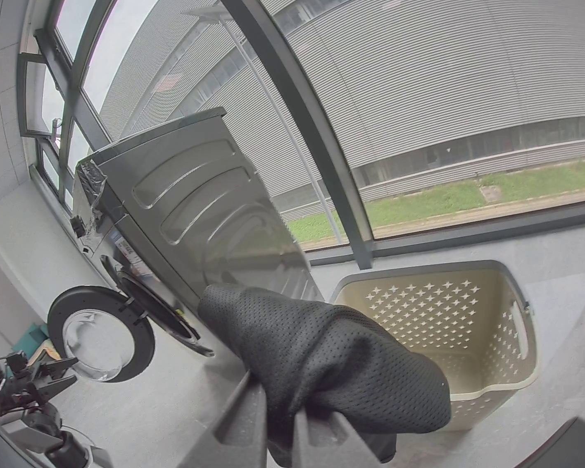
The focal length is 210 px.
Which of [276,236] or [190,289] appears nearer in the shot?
[190,289]

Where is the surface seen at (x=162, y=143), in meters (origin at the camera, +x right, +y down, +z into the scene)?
(-0.254, -0.185, 0.367)

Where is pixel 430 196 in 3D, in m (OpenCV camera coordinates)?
(0.583, -0.165, 0.824)

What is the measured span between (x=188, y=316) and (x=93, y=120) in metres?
1.896

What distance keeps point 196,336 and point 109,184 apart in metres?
0.426

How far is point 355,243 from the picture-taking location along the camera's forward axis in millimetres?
905

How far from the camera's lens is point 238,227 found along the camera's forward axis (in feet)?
1.636

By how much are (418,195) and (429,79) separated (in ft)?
1.481

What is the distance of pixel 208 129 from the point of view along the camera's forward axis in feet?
1.554

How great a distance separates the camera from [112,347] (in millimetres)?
567

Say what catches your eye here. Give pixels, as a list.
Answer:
- garment (329, 359)
- basket (488, 346)

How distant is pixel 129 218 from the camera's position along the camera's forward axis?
298mm

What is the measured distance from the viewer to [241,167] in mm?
547

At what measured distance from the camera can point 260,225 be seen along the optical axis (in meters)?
0.565

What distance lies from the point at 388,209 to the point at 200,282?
84.6 centimetres

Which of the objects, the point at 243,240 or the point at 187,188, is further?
the point at 243,240

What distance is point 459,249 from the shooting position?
788mm

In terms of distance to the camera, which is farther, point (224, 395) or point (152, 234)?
point (224, 395)
